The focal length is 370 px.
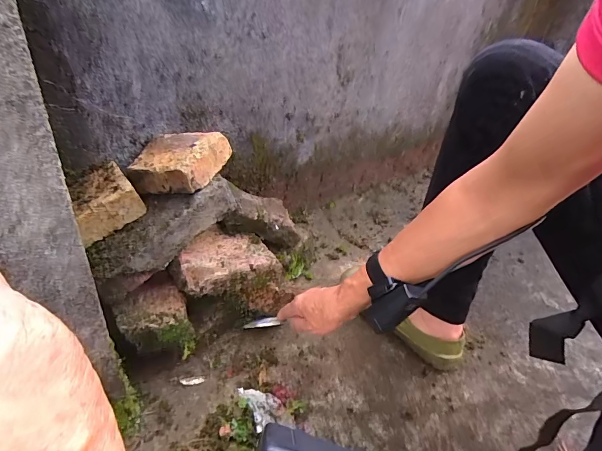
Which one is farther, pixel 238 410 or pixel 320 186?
pixel 320 186

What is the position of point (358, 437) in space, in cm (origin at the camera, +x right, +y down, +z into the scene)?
(7.8, 28.6, 50.2)

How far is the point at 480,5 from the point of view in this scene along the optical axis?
1.06 meters

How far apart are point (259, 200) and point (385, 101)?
499mm

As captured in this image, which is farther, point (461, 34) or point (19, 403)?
point (461, 34)

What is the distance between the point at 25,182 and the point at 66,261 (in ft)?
0.26

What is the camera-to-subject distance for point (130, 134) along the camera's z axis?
0.56 meters

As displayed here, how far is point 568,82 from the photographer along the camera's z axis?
258 mm

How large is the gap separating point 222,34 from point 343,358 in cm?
55.2

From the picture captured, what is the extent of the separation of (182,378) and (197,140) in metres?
0.34

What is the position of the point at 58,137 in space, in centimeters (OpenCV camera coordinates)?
(-32.6, -11.8, 50.1)

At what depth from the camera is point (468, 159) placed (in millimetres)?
453

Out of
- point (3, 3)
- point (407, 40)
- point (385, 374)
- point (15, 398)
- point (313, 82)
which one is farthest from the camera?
point (407, 40)

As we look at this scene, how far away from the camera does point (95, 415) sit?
0.347 ft

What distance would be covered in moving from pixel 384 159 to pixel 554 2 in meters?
0.80

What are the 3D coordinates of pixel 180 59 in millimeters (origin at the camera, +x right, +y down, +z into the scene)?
(-180, -248, 555)

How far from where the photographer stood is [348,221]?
0.95 m

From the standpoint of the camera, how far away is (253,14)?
1.984 feet

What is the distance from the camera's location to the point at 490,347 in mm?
658

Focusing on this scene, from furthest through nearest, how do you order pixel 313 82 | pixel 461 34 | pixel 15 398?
1. pixel 461 34
2. pixel 313 82
3. pixel 15 398

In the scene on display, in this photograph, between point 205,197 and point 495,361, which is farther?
point 495,361

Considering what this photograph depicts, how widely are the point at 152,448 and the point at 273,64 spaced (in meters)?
0.62

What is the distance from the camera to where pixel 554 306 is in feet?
2.49
